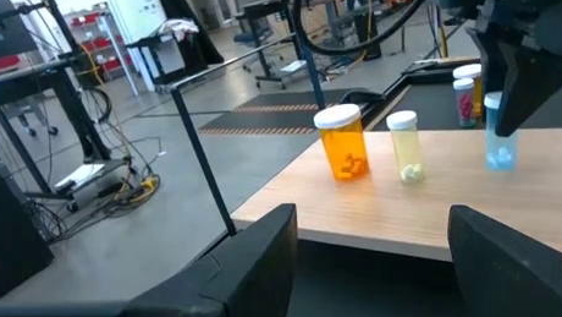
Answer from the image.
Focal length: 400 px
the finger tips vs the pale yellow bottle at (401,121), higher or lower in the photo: Lower.
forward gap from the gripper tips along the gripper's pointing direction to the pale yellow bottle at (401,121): 0.243 m.
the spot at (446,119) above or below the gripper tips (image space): Above.
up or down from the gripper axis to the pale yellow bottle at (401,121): Down.
